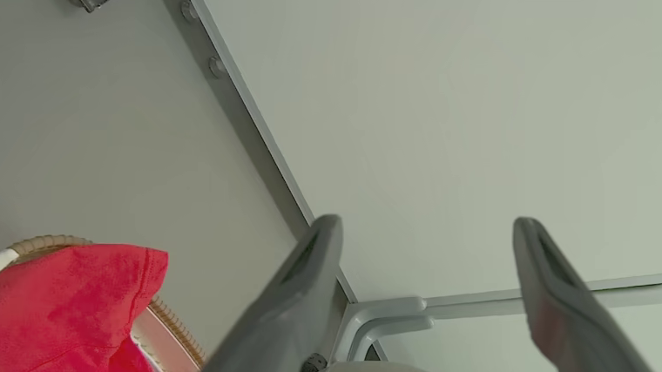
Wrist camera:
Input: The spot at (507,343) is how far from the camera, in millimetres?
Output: Close to 926 millimetres.
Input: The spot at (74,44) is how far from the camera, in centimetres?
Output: Looks like 58.4 centimetres.
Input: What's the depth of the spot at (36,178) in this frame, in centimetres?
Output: I'd estimate 51.8 centimetres.
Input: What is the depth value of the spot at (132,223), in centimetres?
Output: Its depth is about 61.0 centimetres.
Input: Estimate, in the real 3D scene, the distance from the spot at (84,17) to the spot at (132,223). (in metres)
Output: It's about 0.266 metres.
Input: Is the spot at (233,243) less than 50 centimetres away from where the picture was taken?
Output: No.
